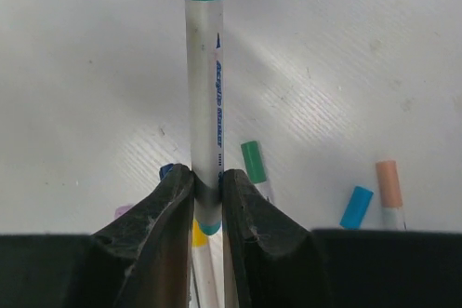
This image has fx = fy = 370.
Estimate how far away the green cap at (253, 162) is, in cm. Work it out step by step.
Actual span ≈ 3.0 cm
Edge pixels: (248, 141), (258, 182)
Span in the image = √((258 − 248)² + (182 − 141)²) = 42 px
Depth = focal length × actual span / span in the image = 370 × 3.0 / 42 = 26.4 cm
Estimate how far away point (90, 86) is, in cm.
31.0
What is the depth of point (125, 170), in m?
0.297
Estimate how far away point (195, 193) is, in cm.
14.0
